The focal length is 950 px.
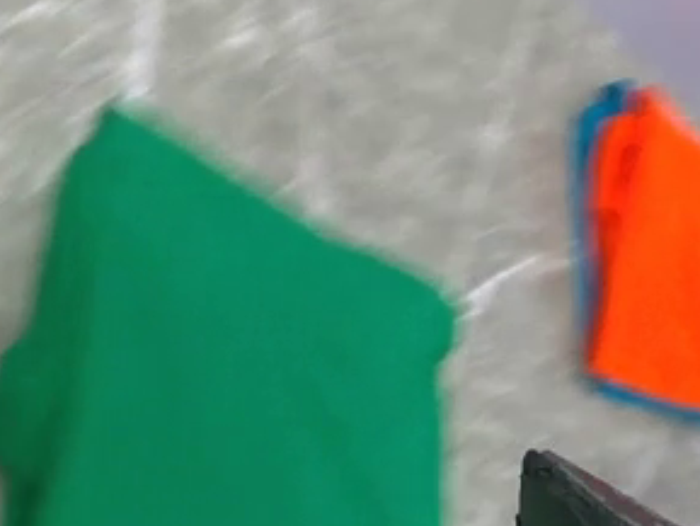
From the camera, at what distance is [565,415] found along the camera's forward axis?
65.0cm

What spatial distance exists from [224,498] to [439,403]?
0.15m

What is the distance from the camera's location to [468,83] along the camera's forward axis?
639 mm

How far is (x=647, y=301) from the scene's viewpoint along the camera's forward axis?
2.244 feet

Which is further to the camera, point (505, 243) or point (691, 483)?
point (691, 483)

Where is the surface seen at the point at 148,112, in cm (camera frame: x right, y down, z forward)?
(-9.5, -7.0, 44.7)

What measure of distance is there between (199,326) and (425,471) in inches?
5.94

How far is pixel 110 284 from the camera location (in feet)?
1.32

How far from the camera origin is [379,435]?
19.13 inches

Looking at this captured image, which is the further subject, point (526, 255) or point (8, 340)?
point (526, 255)

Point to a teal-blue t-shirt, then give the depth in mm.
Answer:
[584, 250], 703 mm

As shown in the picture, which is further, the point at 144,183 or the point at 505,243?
the point at 505,243

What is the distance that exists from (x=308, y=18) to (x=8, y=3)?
18.4cm

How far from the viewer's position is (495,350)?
23.87 inches

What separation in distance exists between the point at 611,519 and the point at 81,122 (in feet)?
1.16

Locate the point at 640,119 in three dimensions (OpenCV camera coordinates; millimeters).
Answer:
(207, -101, 707)

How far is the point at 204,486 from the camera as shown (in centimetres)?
40.4

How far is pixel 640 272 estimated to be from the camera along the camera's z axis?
682 mm
